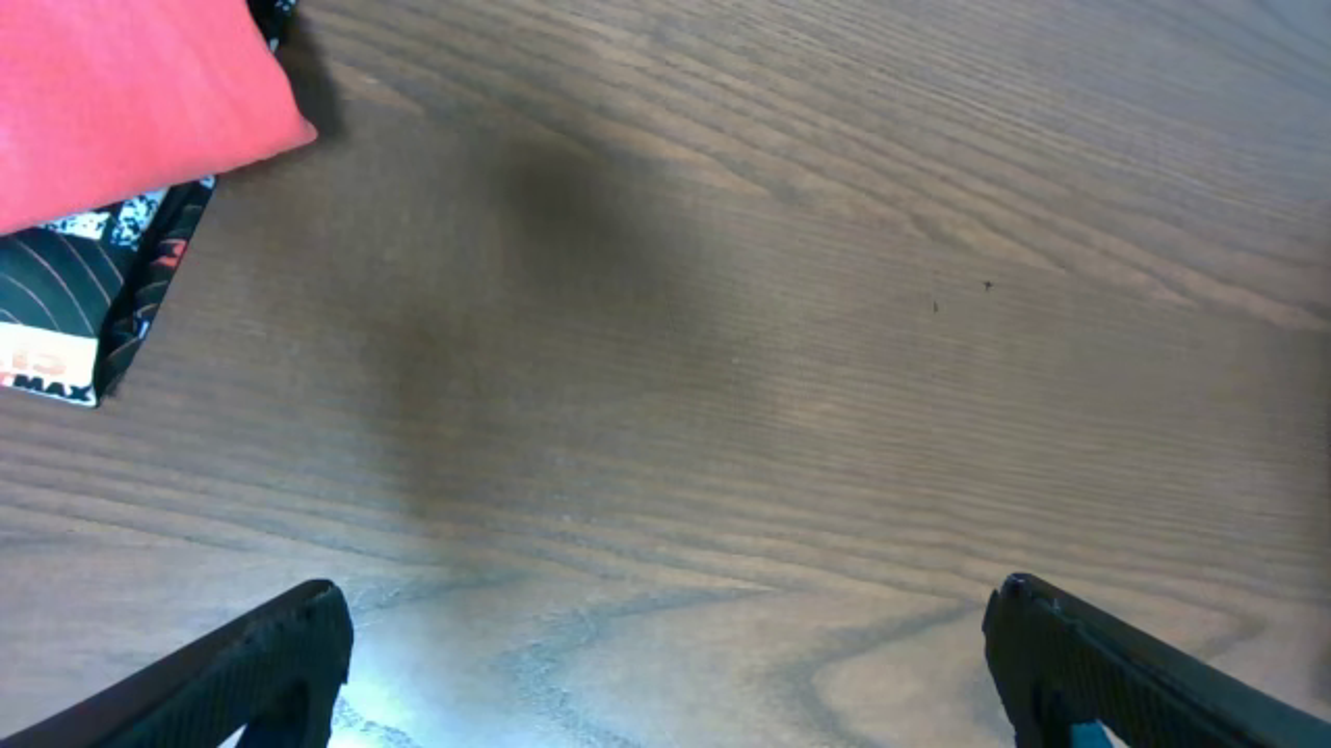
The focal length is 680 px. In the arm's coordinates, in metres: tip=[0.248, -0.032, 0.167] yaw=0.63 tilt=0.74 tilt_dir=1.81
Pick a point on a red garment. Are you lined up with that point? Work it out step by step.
Red garment: pixel (146, 90)
Going straight down, the gripper lands at: (517, 555)
Offset right in the image ≈ -0.121 m
Offset up in the image ≈ 0.135 m
Image right, in the arm's axes = (cos(yaw), sin(yaw)) = (cos(0.63), sin(0.63)) = (0.808, 0.589)
Image up, in the arm's axes = (-sin(yaw), cos(yaw)) = (-0.589, 0.808)
Move = offset right × image right + offset up × image up = -0.121 × (0.808, 0.589) + 0.135 × (-0.589, 0.808) = (-0.177, 0.038) m
New position = tip + move = (0.248, -0.032) + (-0.177, 0.038) = (0.071, 0.006) m
Distance to move = √((-0.177)² + 0.038²) = 0.181 m
Lined up (within 0.02 m)? 0.181 ≥ 0.02, so no
